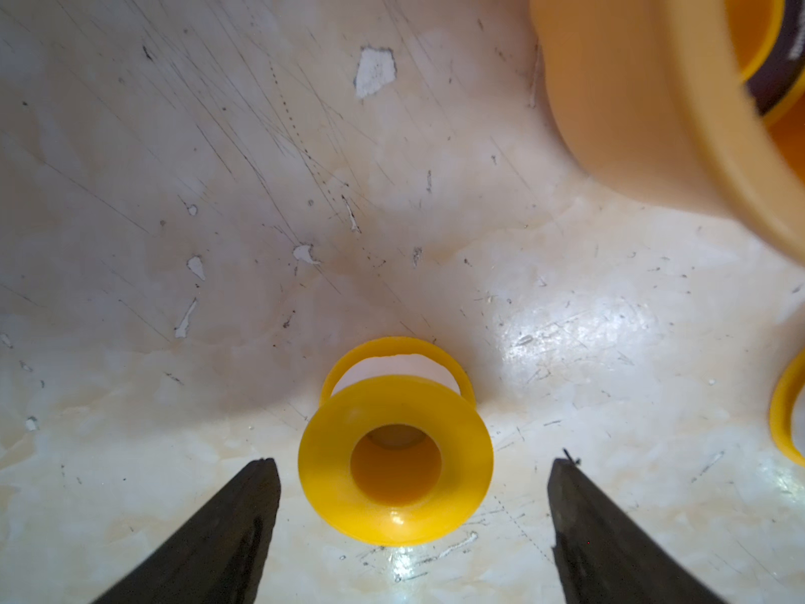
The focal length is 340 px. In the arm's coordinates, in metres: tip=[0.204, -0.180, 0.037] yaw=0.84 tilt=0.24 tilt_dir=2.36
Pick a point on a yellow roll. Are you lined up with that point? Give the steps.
Yellow roll: at (395, 413)
Going straight down, the gripper lands at: (404, 419)
Gap right in the picture: about -0.003 m
Gap up in the picture: about 0.018 m
Picture right, in the arm's axes = (cos(yaw), sin(yaw)) = (cos(0.84), sin(0.84)) = (0.667, 0.745)
Picture up, in the arm's axes = (-sin(yaw), cos(yaw)) = (-0.745, 0.667)
Move = gap right * picture right + gap up * picture up = -0.003 * (0.667, 0.745) + 0.018 * (-0.745, 0.667) = (-0.015, 0.010) m
Goal = tip + move = (0.204, -0.180) + (-0.015, 0.010) = (0.189, -0.170) m
Length of the move = sqrt((-0.015)^2 + 0.010^2) = 0.018 m
Lined up (within 0.02 m)? 0.018 < 0.02, so yes
